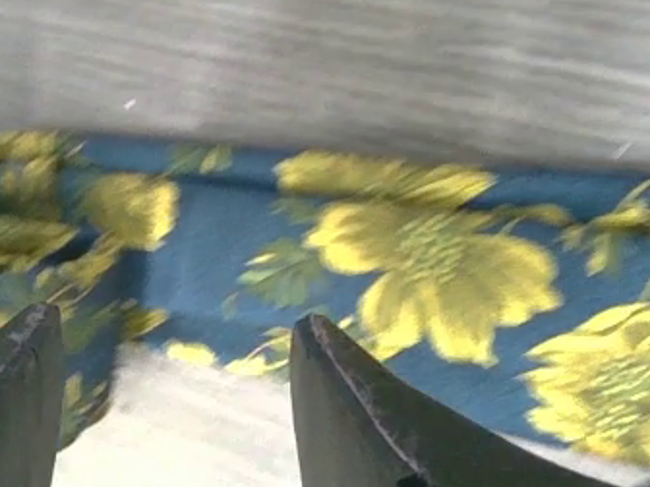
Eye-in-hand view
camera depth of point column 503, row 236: 17.3 cm
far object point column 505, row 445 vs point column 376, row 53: point column 376, row 53
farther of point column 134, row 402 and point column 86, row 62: point column 134, row 402
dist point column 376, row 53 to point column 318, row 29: 1.3 cm
